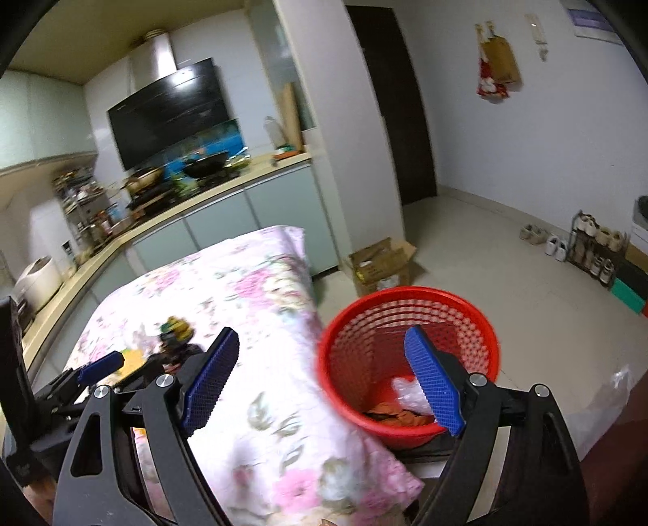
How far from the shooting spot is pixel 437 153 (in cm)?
206.6

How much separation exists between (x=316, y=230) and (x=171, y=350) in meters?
1.250

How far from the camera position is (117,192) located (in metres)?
1.328

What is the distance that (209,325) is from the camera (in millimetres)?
355

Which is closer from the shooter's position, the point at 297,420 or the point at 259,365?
the point at 297,420

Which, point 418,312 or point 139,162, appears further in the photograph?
point 139,162

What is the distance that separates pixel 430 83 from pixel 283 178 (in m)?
1.685

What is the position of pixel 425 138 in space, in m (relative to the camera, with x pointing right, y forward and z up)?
(0.984, 2.010, 1.218)

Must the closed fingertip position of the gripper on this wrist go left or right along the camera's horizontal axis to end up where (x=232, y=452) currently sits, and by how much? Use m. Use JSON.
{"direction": "left", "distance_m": 0.086}

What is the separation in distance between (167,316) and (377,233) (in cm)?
106.7

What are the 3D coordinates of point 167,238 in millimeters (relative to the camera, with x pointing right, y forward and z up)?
(-843, 1167, 147)

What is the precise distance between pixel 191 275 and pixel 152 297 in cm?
11.7

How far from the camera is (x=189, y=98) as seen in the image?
120.0 cm

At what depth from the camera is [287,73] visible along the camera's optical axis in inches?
38.86

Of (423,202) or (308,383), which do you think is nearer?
(308,383)

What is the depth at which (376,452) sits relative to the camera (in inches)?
7.42

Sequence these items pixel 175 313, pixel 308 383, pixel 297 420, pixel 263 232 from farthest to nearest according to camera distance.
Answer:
1. pixel 263 232
2. pixel 175 313
3. pixel 308 383
4. pixel 297 420

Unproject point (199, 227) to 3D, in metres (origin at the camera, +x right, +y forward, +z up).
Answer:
(-0.655, 1.208, 0.204)

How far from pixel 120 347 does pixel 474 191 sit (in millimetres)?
2466

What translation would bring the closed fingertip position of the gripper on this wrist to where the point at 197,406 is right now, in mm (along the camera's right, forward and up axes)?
(-44, -62, -12)

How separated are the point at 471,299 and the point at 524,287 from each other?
1.127 feet

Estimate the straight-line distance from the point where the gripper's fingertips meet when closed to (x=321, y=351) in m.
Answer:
0.151

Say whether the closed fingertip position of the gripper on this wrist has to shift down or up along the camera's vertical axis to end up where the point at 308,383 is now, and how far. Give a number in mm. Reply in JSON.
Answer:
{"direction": "down", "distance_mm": 81}

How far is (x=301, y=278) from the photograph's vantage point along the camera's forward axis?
44.8cm

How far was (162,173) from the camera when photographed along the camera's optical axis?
1.244 meters

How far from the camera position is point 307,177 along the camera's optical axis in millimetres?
1285

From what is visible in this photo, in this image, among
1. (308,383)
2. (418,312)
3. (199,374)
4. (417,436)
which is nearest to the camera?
(199,374)
